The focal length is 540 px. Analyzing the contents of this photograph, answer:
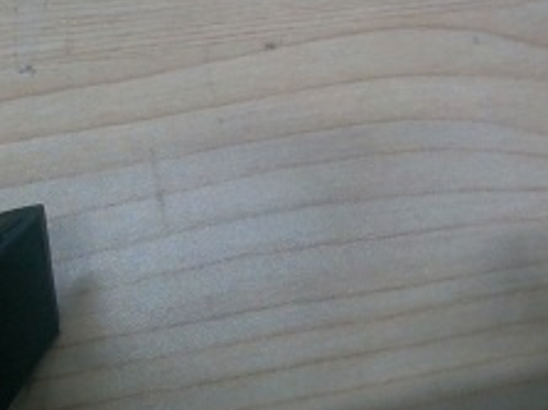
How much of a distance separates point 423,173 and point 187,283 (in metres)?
0.054

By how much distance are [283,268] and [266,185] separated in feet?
0.060

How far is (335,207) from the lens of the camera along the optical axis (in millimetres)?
109

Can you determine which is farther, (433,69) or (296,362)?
(433,69)

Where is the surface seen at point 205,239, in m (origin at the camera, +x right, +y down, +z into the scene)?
(-0.014, 0.007, 0.106)

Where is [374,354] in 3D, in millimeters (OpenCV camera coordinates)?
(18, 27, 97)

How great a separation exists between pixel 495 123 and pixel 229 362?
77 millimetres

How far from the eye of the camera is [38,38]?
0.126m

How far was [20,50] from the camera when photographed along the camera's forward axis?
0.124 m

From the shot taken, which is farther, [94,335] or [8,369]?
[94,335]

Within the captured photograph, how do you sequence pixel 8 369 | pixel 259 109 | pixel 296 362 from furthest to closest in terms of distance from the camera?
pixel 259 109 → pixel 296 362 → pixel 8 369

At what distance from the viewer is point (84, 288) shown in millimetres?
101

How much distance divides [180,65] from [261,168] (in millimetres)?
33

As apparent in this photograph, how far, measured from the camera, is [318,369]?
0.314 feet

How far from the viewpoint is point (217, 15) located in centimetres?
12.9

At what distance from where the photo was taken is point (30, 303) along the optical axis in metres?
0.078

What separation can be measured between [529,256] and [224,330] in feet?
0.201

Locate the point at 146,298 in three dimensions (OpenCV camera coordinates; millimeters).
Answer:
(-24, 18, 101)

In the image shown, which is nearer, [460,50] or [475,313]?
[475,313]

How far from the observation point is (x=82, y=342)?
0.097m

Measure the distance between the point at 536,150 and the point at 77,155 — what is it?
0.099 m

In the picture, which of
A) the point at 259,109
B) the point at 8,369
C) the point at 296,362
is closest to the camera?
the point at 8,369

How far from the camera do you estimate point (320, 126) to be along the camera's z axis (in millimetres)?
117
